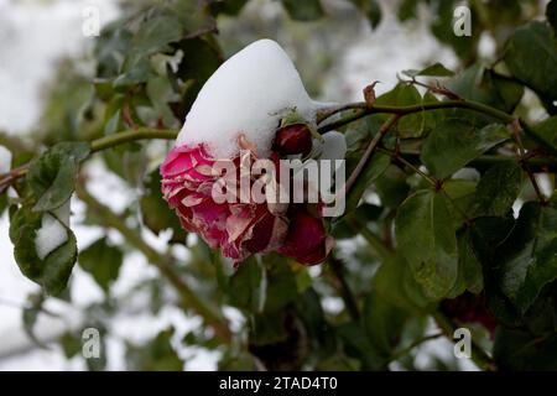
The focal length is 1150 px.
- Can you tell if the green leaf located at <428, 241> is more than 100 cm away from the camera?
- no
- Which one's nearer, the point at <275, 300> or the point at <201, 160>? Tell me briefly.
- Pretty sure it's the point at <201, 160>.
- How far back from the lens is the pink rose flower? Tell me briefly.
- 46.3 cm, roughly.
- Estimate, in the real 3D scene, the distance from the pink rose flower located at <237, 217> to the green leaf located at <428, 241>. Tell me briefly.
- 8.8 cm or so.
- If I'm looking through this camera, how far away is the snow covered leaf located at <43, 249>? Tell me briefly.
- Close to 53.0 cm.
- Let me know the depth of the point at <352, 191>. Tell me briefly.
- 48.9 cm from the camera.
